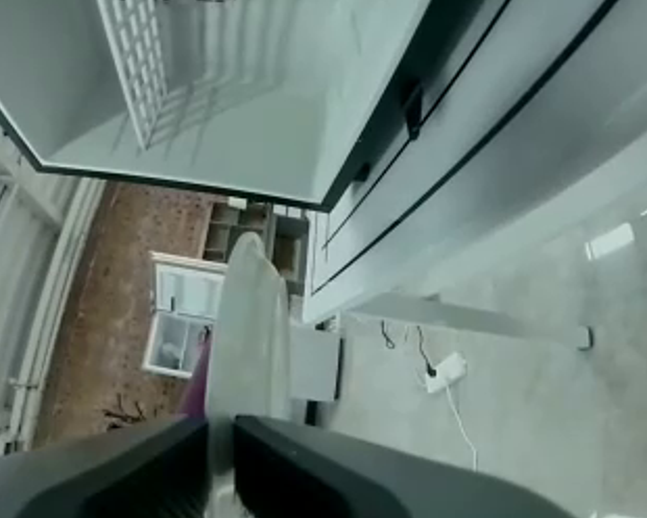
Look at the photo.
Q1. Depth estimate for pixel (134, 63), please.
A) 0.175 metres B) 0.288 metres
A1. B

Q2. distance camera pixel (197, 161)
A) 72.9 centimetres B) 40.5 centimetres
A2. B

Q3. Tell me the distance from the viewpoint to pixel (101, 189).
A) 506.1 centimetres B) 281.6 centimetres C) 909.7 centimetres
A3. B

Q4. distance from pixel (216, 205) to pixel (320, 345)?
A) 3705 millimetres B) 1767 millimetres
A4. B

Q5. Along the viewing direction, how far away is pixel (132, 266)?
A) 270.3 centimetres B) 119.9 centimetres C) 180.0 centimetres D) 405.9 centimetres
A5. A

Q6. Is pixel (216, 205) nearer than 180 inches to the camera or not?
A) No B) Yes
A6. B

